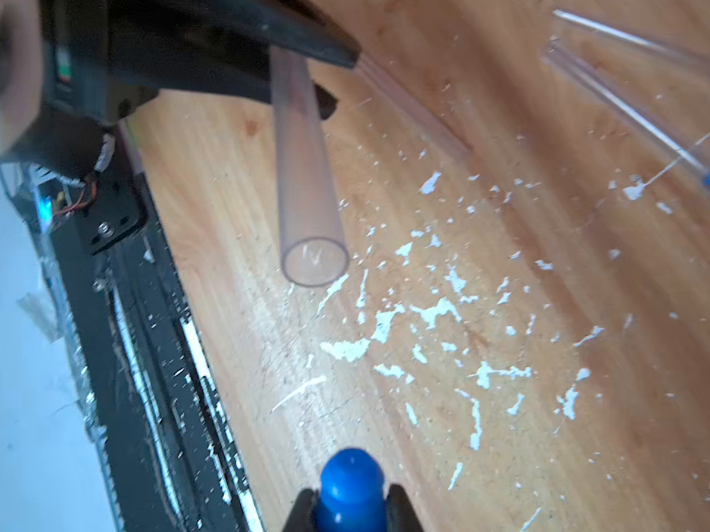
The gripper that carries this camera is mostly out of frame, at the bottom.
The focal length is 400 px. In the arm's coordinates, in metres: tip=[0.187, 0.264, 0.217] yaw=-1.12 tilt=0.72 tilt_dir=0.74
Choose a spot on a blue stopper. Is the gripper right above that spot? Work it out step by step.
Blue stopper: at (350, 512)
Where the gripper would land: (354, 508)
Offset right in the image ≈ 0.002 m
Offset up in the image ≈ 0.002 m
Image right, in the arm's axes = (cos(yaw), sin(yaw)) = (cos(-1.12), sin(-1.12)) = (0.436, -0.900)
Image up, in the arm's axes = (-sin(yaw), cos(yaw)) = (0.900, 0.436)
Move = offset right × image right + offset up × image up = 0.002 × (0.436, -0.900) + 0.002 × (0.900, 0.436) = (0.003, -0.001) m
New position = tip + move = (0.187, 0.264) + (0.003, -0.001) = (0.190, 0.263) m
Length of the move = √(0.003² + (-0.001)²) = 0.003 m
Lined up (within 0.02 m)? 0.003 < 0.02, so yes
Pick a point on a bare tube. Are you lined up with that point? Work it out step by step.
Bare tube: at (411, 106)
Where the gripper would land: (354, 508)
Offset right in the image ≈ -0.002 m
Offset up in the image ≈ 0.234 m
Image right, in the arm's axes = (cos(yaw), sin(yaw)) = (cos(-1.12), sin(-1.12)) = (0.436, -0.900)
Image up, in the arm's axes = (-sin(yaw), cos(yaw)) = (0.900, 0.436)
Move = offset right × image right + offset up × image up = -0.002 × (0.436, -0.900) + 0.234 × (0.900, 0.436) = (0.210, 0.104) m
New position = tip + move = (0.187, 0.264) + (0.210, 0.104) = (0.397, 0.368) m
Length of the move = √(0.210² + 0.104²) = 0.234 m
Lined up (within 0.02 m)? 0.234 ≥ 0.02, so no
